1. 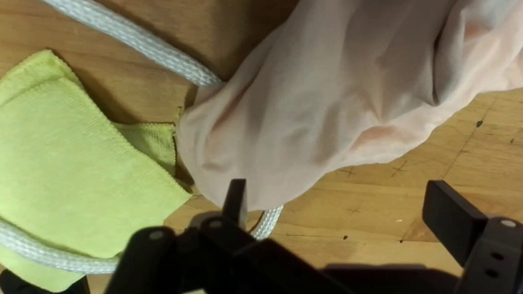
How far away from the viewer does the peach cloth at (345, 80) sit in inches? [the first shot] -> Maybe 7.6 inches.
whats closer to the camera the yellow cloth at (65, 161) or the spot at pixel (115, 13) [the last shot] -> The spot at pixel (115, 13) is nearer.
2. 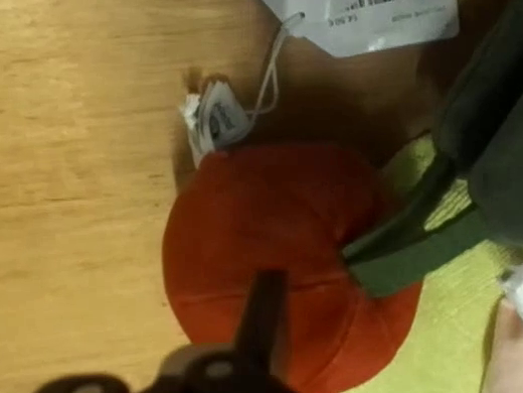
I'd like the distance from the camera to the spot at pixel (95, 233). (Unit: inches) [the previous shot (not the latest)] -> Maybe 10.3 inches.
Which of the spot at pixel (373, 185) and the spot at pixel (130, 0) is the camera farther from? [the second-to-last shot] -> That's the spot at pixel (373, 185).
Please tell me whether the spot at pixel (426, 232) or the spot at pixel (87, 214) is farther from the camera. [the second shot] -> The spot at pixel (87, 214) is more distant.
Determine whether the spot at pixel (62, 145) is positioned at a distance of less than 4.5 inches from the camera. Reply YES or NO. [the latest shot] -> NO
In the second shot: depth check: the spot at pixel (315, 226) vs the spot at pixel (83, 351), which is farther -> The spot at pixel (83, 351) sits farther back.
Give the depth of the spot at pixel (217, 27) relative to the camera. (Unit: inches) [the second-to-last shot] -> Somewhere near 7.8 inches.
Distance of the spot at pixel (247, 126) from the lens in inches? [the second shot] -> I'd say 9.5 inches.
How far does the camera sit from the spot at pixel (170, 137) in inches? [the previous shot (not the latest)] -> Close to 9.4 inches.
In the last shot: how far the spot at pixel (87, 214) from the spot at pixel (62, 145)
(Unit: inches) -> About 1.1 inches, straight-line.
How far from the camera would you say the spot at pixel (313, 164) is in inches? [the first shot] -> That's 8.1 inches.
